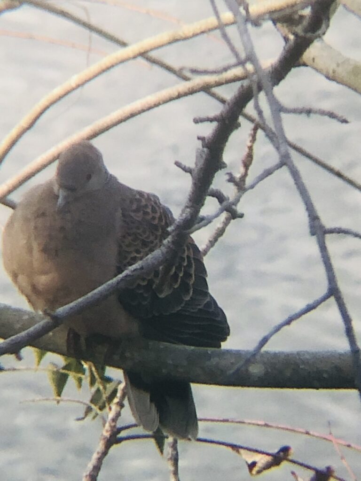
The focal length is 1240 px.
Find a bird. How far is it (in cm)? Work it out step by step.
Location: (103, 248)
Endpoints: (51, 179), (197, 434)
Size in the image = sqrt((197 - 51)**2 + (434 - 179)**2) = 294 px
Actual size ~ 28.7 cm
Depth = focal length * actual size / size in the image = 1240 * 28.7 / 294 = 121.0 cm
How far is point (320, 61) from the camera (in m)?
1.008
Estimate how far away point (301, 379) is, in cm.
102.4
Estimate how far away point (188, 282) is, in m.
1.267
